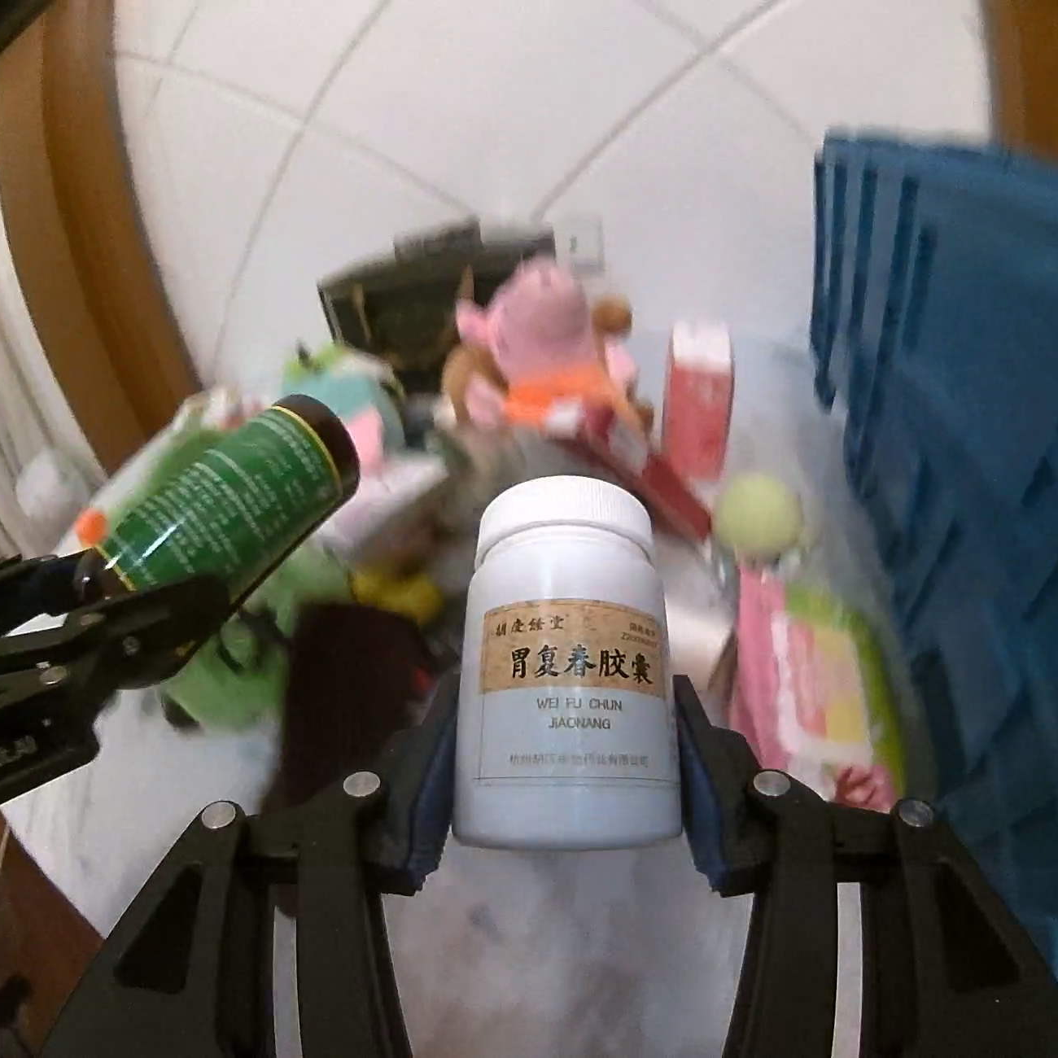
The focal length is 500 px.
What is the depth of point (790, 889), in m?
0.052
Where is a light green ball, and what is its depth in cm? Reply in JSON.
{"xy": [755, 516], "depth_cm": 31.7}
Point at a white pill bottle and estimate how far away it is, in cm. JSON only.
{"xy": [566, 747], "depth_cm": 8.3}
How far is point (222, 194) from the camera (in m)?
0.419
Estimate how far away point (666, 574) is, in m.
0.366
